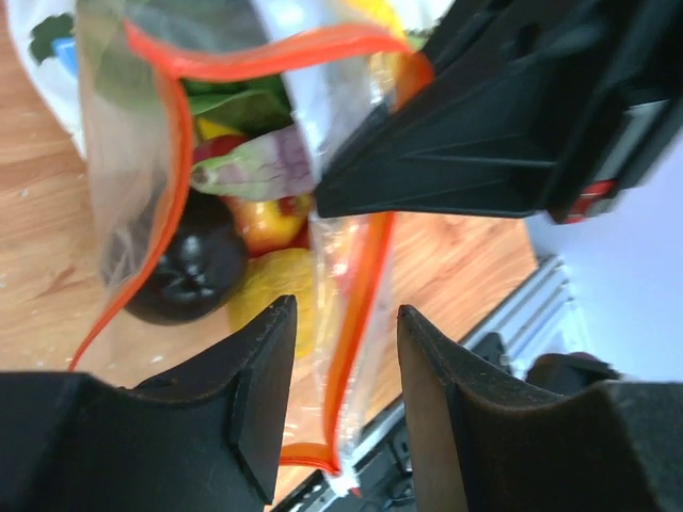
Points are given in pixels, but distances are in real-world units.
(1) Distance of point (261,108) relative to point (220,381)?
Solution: 0.154m
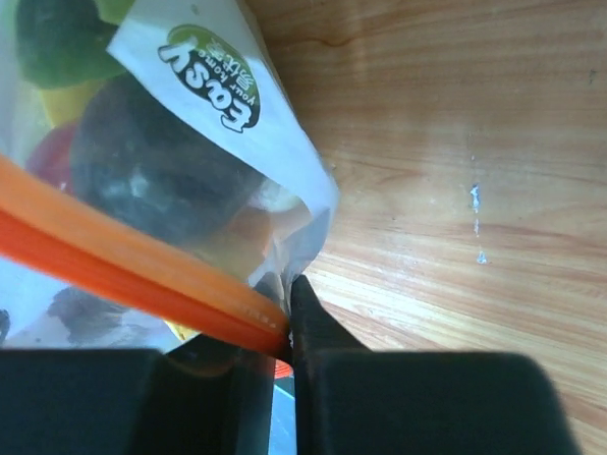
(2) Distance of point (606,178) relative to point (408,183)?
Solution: 0.078m
